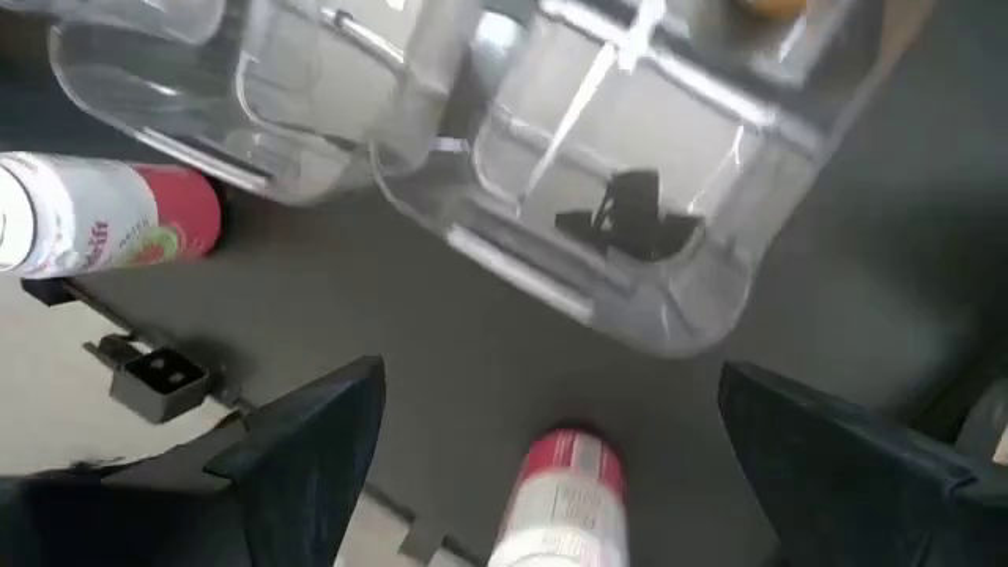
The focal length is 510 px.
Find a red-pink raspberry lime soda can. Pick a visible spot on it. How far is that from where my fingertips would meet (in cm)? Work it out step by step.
Where the fingertips would meet: at (557, 374), depth ≈ 10.9 cm
Red-pink raspberry lime soda can: at (96, 213), depth ≈ 26.5 cm
Ahead = object depth − fingertip depth = 26.5 − 10.9 = 15.6 cm
Right of the fingertips ≈ -22.5 cm
Down from the fingertips ≈ -5.7 cm
Distance = √(ahead² + right² + down²) = √(15.6² + (-22.5)² + (-5.7)²) = 28.0 cm
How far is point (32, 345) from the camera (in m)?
0.419
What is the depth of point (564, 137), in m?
0.302
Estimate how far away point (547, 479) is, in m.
0.274
